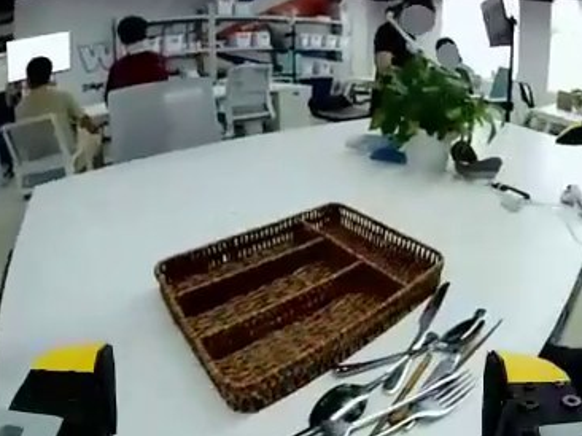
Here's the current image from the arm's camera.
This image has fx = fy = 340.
The distance of the wicker tray at 298,295 from the cutlery at 388,390 is about 16 cm.
In this image, the depth of the cutlery at 388,390 is roughly 32 cm.
The depth of the white table at 174,207 is 73 cm.
Measured from the camera, the plant at 428,104 is 77 cm away.
The z-distance from the camera to the point at 50,207 is 74 cm.
From the white table at 174,207 to the plant at 428,104 it is 67 cm.
